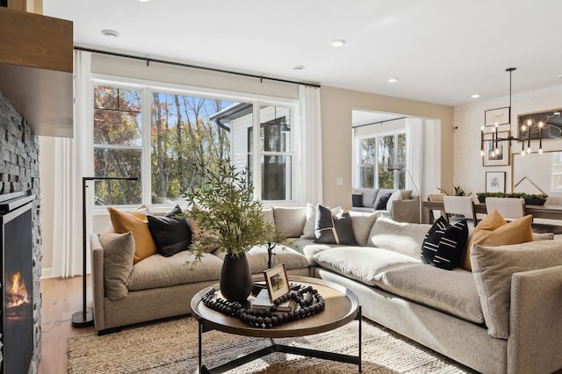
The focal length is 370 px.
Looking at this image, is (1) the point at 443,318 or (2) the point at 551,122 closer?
(1) the point at 443,318

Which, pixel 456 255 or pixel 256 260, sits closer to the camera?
pixel 456 255

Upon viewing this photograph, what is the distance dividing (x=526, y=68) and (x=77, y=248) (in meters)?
6.00

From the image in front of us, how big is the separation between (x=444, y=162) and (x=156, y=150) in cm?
537

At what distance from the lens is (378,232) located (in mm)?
3707

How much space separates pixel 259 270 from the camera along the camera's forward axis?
126 inches

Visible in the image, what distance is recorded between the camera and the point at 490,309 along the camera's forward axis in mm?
1891

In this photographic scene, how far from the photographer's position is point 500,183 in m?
6.56

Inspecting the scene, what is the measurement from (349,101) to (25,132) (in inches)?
198

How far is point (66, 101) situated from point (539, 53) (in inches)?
197

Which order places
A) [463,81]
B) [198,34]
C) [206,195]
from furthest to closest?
[463,81] > [198,34] > [206,195]

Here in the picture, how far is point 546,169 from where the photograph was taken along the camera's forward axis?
5.90 m

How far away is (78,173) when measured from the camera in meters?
4.17

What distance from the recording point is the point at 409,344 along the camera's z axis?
2.43 meters

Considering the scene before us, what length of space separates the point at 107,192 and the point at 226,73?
7.15 feet

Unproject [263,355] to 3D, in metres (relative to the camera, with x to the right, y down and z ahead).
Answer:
(-0.10, 0.98, 2.17)

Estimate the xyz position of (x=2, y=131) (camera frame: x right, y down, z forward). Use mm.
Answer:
(-882, -176, 1186)

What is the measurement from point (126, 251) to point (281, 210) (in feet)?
6.59

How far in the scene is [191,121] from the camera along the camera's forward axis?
5066mm

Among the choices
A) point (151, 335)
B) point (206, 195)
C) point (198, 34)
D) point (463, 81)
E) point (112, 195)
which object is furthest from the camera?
point (463, 81)

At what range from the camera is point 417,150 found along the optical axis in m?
7.75

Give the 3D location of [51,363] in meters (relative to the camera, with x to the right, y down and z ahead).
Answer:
(-1.36, 1.04, 2.22)

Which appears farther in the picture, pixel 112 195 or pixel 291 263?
pixel 112 195
